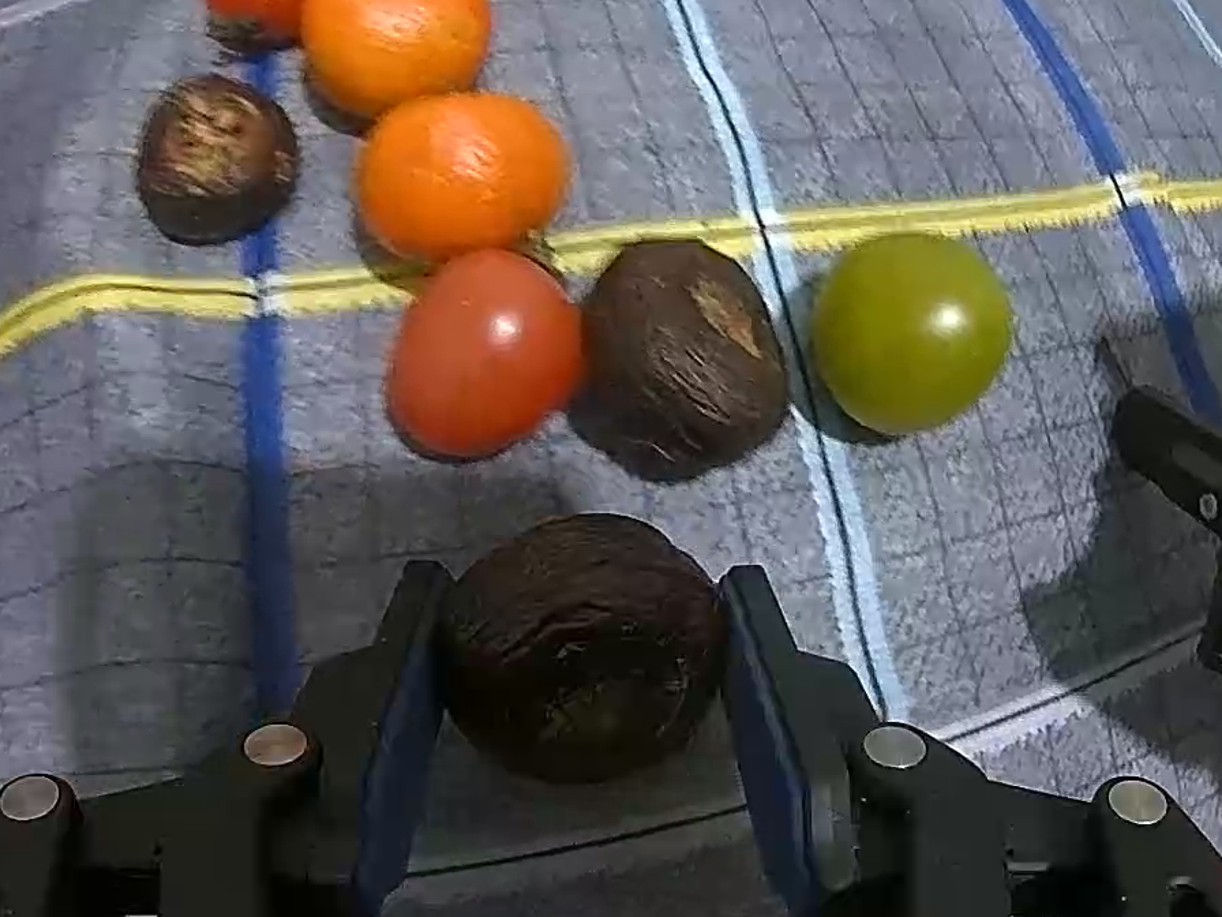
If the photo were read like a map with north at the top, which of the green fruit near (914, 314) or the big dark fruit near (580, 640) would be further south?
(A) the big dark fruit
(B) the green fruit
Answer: (A)
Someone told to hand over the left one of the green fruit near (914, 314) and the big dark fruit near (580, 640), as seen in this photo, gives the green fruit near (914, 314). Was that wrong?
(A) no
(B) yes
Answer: (B)
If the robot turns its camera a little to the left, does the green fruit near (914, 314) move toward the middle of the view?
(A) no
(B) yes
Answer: (A)
